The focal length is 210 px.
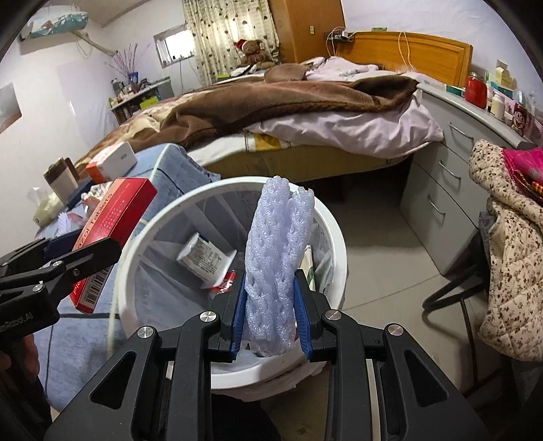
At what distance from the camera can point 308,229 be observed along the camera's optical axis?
0.13 metres

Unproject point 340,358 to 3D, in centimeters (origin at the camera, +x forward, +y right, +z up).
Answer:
(5.4, 2.4, -4.2)

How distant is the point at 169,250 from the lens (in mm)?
261

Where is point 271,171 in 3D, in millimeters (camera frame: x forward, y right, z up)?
(655, 19, 171)

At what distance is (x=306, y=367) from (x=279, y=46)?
2779mm

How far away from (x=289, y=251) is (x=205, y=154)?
1.984 ft

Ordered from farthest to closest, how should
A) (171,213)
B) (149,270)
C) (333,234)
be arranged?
(171,213) > (149,270) > (333,234)

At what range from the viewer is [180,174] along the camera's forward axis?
17.95 inches

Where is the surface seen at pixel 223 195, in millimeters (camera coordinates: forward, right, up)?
(277, -57, 40)

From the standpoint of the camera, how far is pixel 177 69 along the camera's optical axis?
1936mm

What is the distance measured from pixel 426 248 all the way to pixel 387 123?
498mm

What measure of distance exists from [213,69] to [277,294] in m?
2.76

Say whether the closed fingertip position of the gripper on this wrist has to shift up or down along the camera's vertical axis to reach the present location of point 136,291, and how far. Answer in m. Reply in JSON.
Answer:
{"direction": "down", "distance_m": 0.037}

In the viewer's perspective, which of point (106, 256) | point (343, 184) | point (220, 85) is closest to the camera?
point (106, 256)

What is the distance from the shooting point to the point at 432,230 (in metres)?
0.59

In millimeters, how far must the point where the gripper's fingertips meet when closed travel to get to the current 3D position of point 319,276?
92

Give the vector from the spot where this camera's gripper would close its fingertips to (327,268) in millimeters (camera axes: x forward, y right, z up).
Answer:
(54, 55, -3)

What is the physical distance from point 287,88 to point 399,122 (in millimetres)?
377

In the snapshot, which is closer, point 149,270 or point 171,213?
point 149,270

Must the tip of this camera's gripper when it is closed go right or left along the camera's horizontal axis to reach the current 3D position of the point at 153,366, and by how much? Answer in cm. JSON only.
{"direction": "left", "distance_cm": 3.9}

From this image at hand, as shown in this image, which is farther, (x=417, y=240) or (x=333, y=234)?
(x=417, y=240)

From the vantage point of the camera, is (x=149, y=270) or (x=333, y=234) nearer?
(x=333, y=234)

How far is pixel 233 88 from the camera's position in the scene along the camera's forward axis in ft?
1.97

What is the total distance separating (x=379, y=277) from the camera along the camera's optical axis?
0.64 meters

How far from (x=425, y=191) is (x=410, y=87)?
37.4 centimetres

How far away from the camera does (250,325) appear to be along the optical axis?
0.10m

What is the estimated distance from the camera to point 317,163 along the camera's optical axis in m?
0.64
